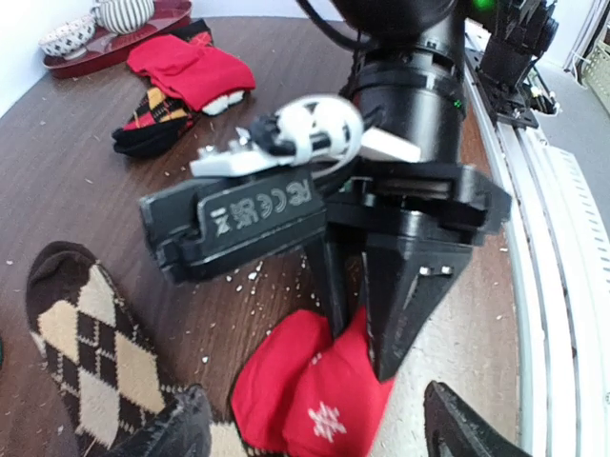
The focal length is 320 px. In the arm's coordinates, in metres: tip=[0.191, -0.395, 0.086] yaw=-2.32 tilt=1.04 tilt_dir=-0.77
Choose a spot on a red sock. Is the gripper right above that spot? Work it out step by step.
Red sock: at (339, 400)
Spot straight below the gripper: (315, 409)
Error right in the picture ≈ 0.011 m
Error up in the picture ≈ 0.004 m
Picture right, in the arm's axes = (cos(yaw), sin(yaw)) = (cos(-2.32), sin(-2.32)) = (-0.681, -0.732)
Picture up, in the arm's axes = (-sin(yaw), cos(yaw)) = (0.732, -0.681)
Move = error right · picture right + error up · picture up = 0.011 · (-0.681, -0.732) + 0.004 · (0.732, -0.681) = (-0.005, -0.011) m
Goal = tip + move = (0.191, -0.395) + (-0.005, -0.011) = (0.186, -0.406) m
Length of the move = √((-0.005)² + (-0.011)²) = 0.012 m
Lined up (within 0.02 m)? 0.012 < 0.02, so yes
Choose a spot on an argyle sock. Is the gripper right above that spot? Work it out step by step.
Argyle sock: at (109, 376)
Spot straight below the gripper: (315, 409)
Error right in the picture ≈ -0.121 m
Error up in the picture ≈ 0.007 m
Picture right, in the arm's axes = (cos(yaw), sin(yaw)) = (cos(-2.32), sin(-2.32)) = (-0.681, -0.732)
Picture up, in the arm's axes = (-sin(yaw), cos(yaw)) = (0.732, -0.681)
Move = error right · picture right + error up · picture up = -0.121 · (-0.681, -0.732) + 0.007 · (0.732, -0.681) = (0.088, 0.084) m
Goal = tip + move = (0.191, -0.395) + (0.088, 0.084) = (0.279, -0.311) m
Length of the move = √(0.088² + 0.084²) = 0.122 m
Lined up (within 0.02 m)? 0.122 ≥ 0.02, so no
